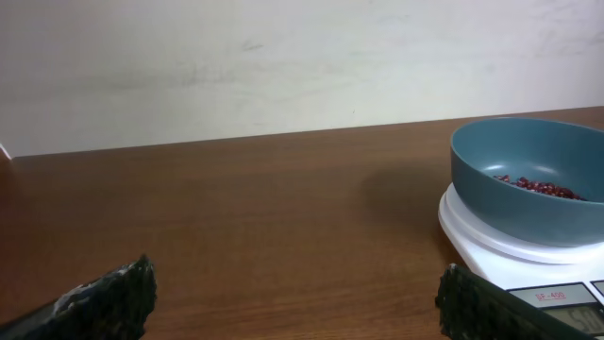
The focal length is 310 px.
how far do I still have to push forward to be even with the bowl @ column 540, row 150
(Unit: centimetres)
The along-axis distance from the fingertips to the bowl works out to 25.6 centimeters.
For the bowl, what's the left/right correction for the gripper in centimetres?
In the left-right direction, the bowl is displaced from the claw by 27.6 centimeters right.
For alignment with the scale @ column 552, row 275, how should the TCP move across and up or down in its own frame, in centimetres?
Aligning the claw with the scale @ column 552, row 275 in the tool frame takes 21.8 centimeters right and 12.5 centimeters down.
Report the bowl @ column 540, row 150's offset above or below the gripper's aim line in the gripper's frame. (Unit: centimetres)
In the end effector's frame, the vertical correction needed to align with the bowl @ column 540, row 150 is 6.2 centimeters down.
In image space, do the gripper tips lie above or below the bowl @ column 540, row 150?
In the image, the gripper tips are below the bowl @ column 540, row 150.
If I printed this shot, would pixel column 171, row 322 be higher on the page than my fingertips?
No.
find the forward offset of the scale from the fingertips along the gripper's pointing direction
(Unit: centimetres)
The approach depth from the fingertips to the scale is about 12.6 centimeters.
